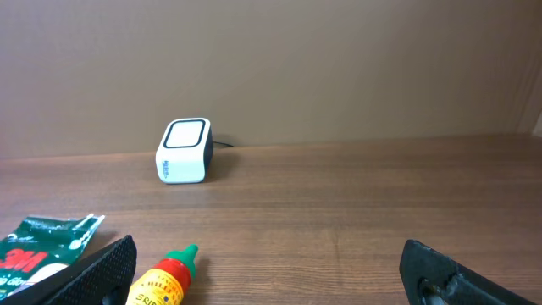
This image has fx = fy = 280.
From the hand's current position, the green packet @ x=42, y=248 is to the left.
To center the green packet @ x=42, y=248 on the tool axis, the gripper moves 29.4 cm left and 19.0 cm down.
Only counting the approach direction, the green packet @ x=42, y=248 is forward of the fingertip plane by 19.4 cm.
